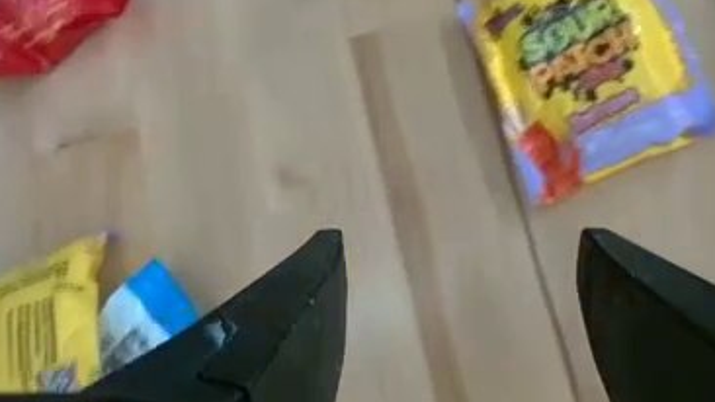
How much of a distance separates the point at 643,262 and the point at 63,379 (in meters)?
0.177

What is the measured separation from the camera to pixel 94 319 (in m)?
0.213

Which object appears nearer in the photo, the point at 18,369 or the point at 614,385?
the point at 614,385

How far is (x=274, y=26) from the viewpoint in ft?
0.823

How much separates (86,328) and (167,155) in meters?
0.070

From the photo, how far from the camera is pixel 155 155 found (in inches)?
9.83

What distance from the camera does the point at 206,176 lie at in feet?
0.801

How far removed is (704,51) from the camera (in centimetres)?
21.6

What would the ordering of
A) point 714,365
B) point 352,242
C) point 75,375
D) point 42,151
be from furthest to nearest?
1. point 42,151
2. point 352,242
3. point 75,375
4. point 714,365

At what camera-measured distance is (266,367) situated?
0.064m

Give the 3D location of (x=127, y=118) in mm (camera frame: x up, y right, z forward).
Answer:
(33, -89, 255)

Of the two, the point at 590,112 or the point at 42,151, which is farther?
the point at 42,151

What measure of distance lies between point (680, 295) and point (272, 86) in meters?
0.191

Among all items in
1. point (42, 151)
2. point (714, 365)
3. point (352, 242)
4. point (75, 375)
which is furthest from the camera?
point (42, 151)

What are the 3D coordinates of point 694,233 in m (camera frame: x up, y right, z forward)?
(-0.011, 0.114, 0.206)

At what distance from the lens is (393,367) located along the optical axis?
21.7 cm

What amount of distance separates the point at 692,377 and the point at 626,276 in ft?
0.060

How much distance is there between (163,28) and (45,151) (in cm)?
6.6

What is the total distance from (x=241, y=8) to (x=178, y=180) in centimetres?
7.3

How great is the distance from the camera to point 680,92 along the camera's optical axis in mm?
199

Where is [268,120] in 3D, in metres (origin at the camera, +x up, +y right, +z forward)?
(0.031, -0.033, 0.244)

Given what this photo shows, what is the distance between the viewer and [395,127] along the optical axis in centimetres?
23.3
